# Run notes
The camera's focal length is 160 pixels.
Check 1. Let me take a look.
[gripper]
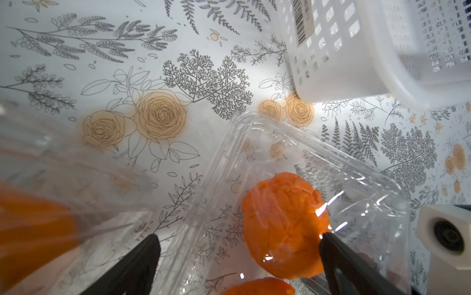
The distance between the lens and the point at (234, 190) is 154 millimetres.
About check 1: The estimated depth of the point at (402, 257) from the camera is 223 millimetres.
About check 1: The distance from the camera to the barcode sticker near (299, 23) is 147 millimetres.
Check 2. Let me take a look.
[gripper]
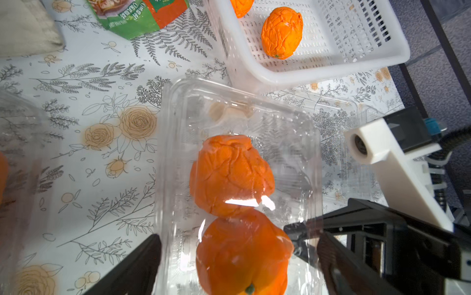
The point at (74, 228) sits 162 millimetres from the camera.
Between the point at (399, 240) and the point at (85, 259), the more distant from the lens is the point at (85, 259).
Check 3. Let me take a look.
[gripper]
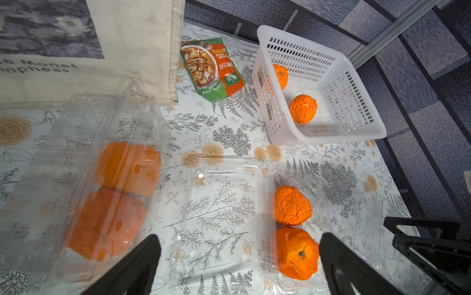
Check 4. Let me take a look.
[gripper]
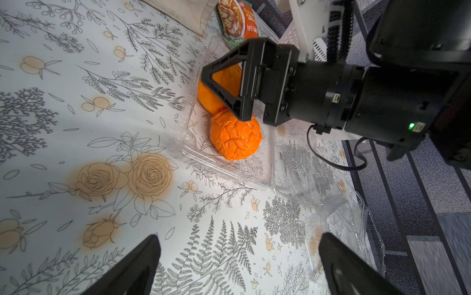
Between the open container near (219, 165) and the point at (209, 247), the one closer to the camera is the point at (209, 247).
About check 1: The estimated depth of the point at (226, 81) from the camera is 163 millimetres.
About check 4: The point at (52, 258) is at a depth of 110 millimetres.
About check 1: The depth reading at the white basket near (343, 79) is 119 millimetres.
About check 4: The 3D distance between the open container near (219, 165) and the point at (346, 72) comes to 169 millimetres.
